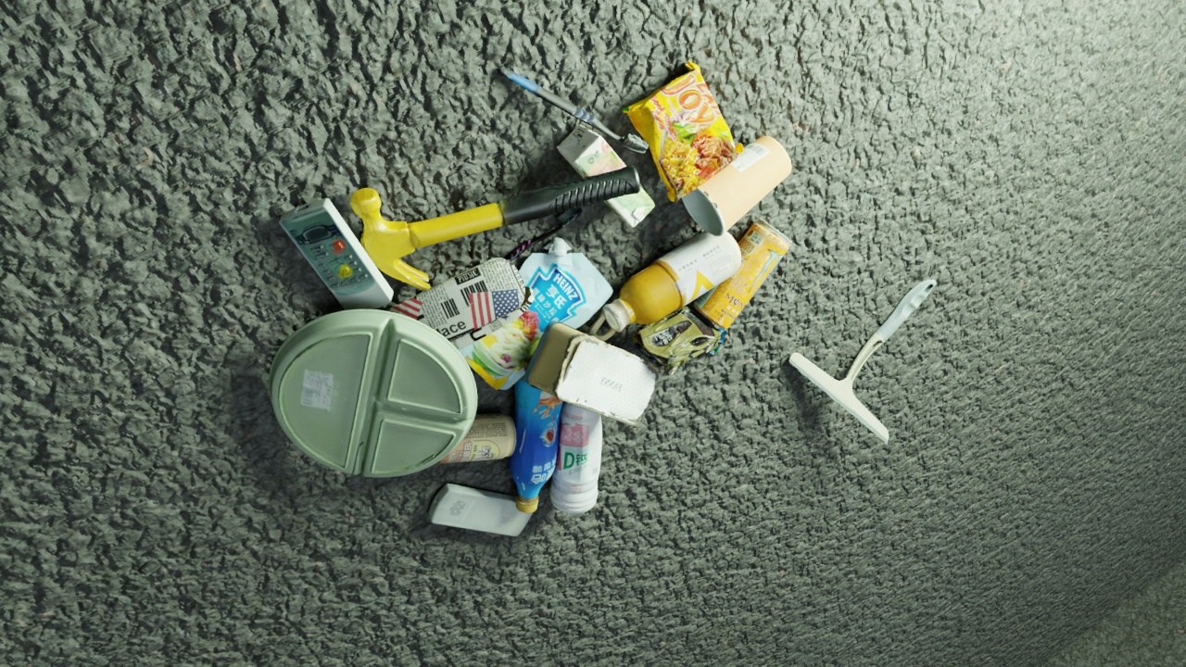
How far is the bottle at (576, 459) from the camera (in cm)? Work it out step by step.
Opposite edges: (585, 408), (570, 514)
Physical size ≈ 14.4 cm
Size in pixels = sqrt((585 - 570)^2 + (514 - 408)^2) = 107 px
Focal length ≈ 850 px
Depth = focal length * physical size / size in pixels = 850 * 14.4 / 107 = 114.4 cm
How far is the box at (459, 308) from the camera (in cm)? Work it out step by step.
Opposite edges: (396, 312), (507, 259)
Physical size ≈ 13.6 cm
Size in pixels = sqrt((507 - 396)^2 + (312 - 259)^2) = 123 px
Depth = focal length * physical size / size in pixels = 850 * 13.6 / 123 = 94.0 cm
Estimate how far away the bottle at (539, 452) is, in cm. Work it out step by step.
Opposite edges: (539, 388), (530, 513)
Physical size ≈ 16.2 cm
Size in pixels = sqrt((539 - 530)^2 + (513 - 388)^2) = 125 px
Depth = focal length * physical size / size in pixels = 850 * 16.2 / 125 = 110.2 cm
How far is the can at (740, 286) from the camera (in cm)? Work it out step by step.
Opposite edges: (776, 229), (707, 319)
Physical size ≈ 15.1 cm
Size in pixels = sqrt((776 - 707)^2 + (319 - 229)^2) = 113 px
Depth = focal length * physical size / size in pixels = 850 * 15.1 / 113 = 113.6 cm
